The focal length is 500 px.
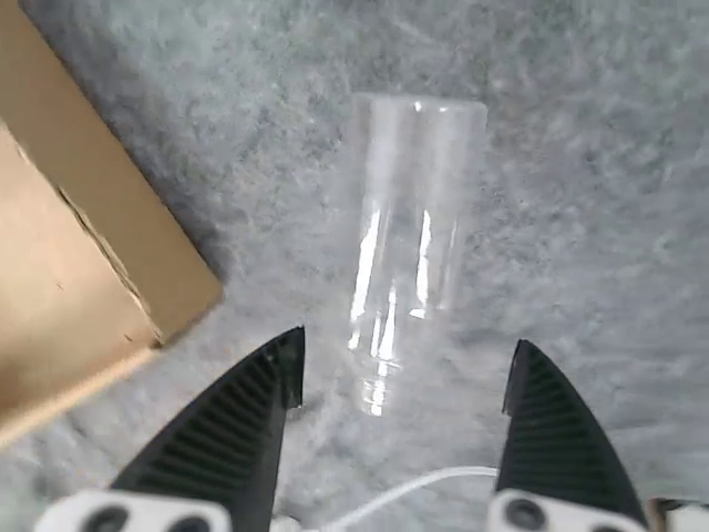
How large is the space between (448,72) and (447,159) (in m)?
0.029

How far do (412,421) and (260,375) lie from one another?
11.2 centimetres

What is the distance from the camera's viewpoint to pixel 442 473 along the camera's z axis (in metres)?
0.212

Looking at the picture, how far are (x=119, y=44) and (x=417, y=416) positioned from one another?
18.5 cm

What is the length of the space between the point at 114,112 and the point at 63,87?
19 millimetres

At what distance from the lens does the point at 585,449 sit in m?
0.089

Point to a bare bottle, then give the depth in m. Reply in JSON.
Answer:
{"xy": [412, 212], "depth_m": 0.185}

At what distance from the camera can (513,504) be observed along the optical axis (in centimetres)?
7.5

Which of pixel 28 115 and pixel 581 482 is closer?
pixel 581 482

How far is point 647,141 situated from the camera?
0.167m

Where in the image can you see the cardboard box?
(78,233)

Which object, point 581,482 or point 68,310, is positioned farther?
point 68,310

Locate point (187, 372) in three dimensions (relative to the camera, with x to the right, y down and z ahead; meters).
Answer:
(-0.078, 0.047, 0.220)

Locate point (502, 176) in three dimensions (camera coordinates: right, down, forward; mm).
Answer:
(48, -32, 177)

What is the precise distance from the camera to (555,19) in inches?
6.36

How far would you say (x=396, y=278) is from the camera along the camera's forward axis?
19.3 cm

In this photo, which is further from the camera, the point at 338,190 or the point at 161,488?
the point at 338,190

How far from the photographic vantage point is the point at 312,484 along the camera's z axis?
0.224m

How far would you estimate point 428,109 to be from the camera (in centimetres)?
17.5
